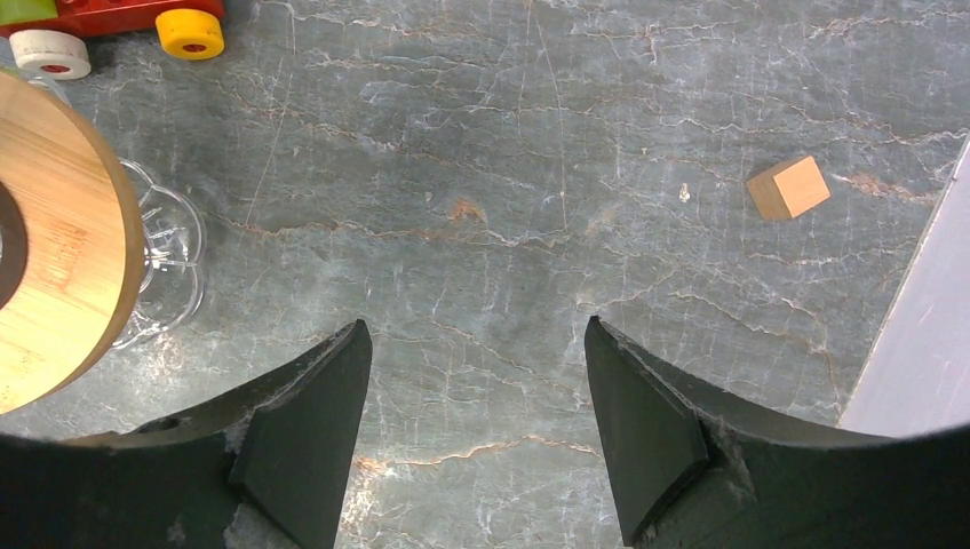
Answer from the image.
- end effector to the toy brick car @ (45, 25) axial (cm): 15
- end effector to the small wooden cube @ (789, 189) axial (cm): 12
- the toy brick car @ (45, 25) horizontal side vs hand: left
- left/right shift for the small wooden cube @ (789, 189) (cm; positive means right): 16
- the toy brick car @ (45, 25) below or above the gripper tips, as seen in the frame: above
